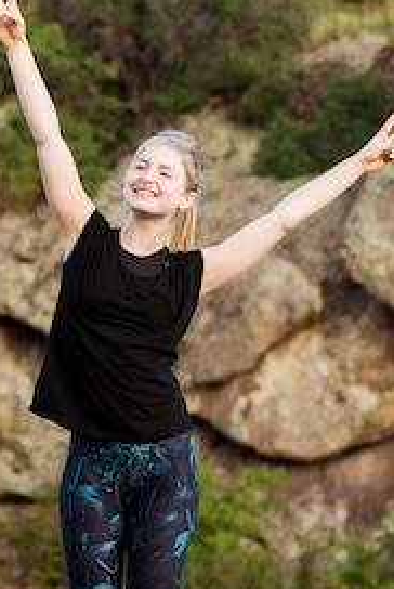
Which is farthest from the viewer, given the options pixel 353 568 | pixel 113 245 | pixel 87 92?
pixel 87 92

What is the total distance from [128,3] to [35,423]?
17.6 feet

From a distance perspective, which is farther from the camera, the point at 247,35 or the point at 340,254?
the point at 247,35

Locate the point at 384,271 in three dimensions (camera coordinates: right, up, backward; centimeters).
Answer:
(179, 22, -1667)

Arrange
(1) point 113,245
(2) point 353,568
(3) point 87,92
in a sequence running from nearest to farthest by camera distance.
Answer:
(1) point 113,245
(2) point 353,568
(3) point 87,92

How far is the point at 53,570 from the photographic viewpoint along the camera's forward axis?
16.5m

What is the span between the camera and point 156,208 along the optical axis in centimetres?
549

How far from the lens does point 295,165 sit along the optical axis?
18534mm

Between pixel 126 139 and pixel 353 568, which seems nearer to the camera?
pixel 353 568

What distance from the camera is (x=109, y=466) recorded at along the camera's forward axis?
17.6 ft

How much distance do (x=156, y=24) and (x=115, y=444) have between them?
15007mm

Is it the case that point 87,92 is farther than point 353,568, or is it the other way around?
point 87,92

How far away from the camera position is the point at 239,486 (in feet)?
56.5

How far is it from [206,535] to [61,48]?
6.43 m

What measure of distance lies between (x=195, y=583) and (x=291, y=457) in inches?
80.5

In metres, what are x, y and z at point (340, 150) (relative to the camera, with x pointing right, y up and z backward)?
(1.52, 1.52, -18.37)

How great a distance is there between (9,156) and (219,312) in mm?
3170

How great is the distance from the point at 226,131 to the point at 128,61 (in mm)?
1552

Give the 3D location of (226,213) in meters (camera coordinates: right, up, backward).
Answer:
(0.31, 0.86, -18.37)

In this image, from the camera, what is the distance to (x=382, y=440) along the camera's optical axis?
17.3 metres

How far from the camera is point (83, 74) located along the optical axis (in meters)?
19.6

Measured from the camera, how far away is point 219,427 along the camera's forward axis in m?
17.4

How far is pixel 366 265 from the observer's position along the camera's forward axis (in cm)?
1678
